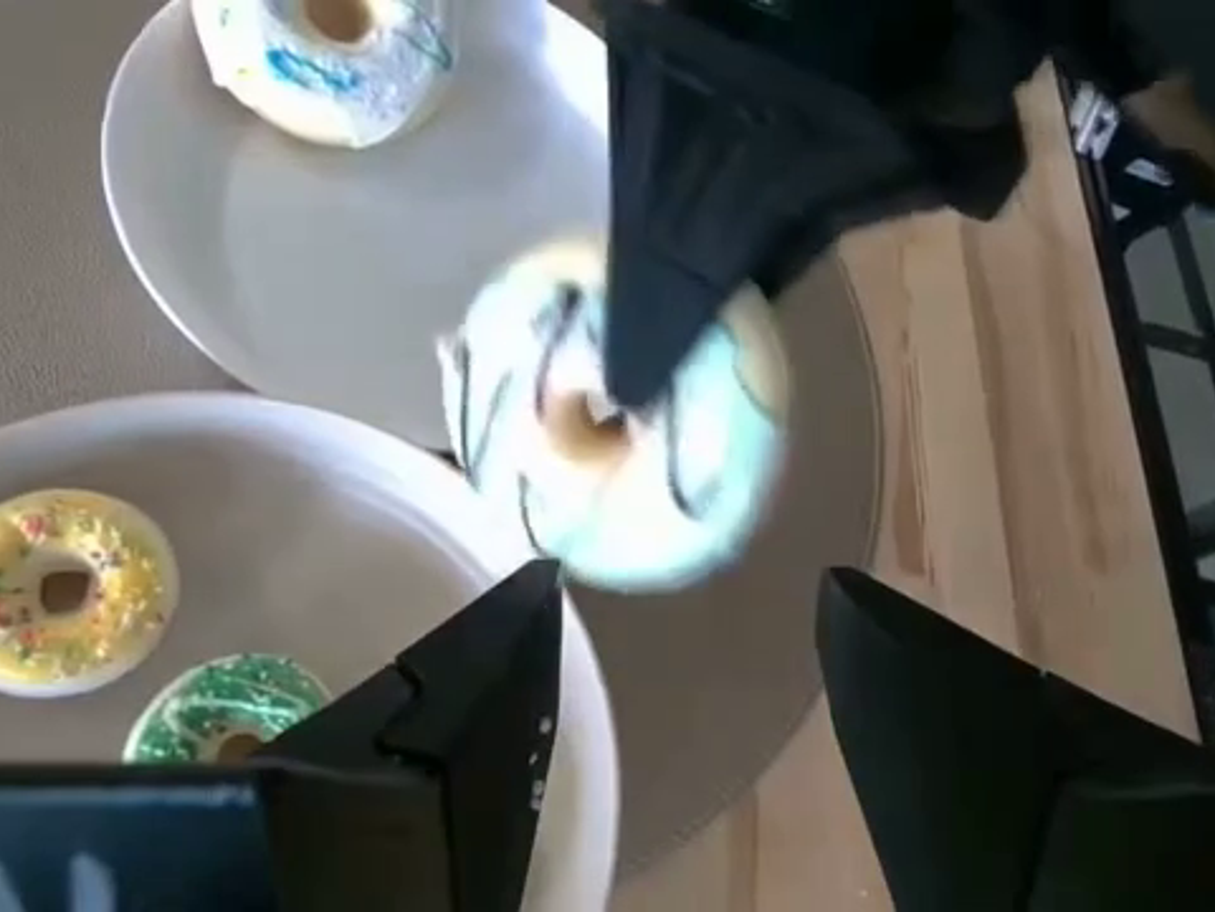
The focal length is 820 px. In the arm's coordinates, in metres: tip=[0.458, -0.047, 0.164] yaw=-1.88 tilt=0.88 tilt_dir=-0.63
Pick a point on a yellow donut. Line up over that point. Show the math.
Yellow donut: at (51, 589)
Spot straight below the gripper: (486, 754)
Offset right in the image ≈ -0.110 m
Offset up in the image ≈ 0.027 m
Image right, in the arm's axes = (cos(yaw), sin(yaw)) = (cos(-1.88), sin(-1.88)) = (-0.304, -0.953)
Image up, in the arm's axes = (-sin(yaw), cos(yaw)) = (0.953, -0.304)
Move = offset right * image right + offset up * image up = -0.110 * (-0.304, -0.953) + 0.027 * (0.953, -0.304) = (0.059, 0.097) m
Goal = tip + move = (0.458, -0.047) + (0.059, 0.097) = (0.517, 0.050) m
Length of the move = sqrt(0.059^2 + 0.097^2) = 0.114 m
Lined up before moving (within 0.02 m)? 0.114 >= 0.02, so no
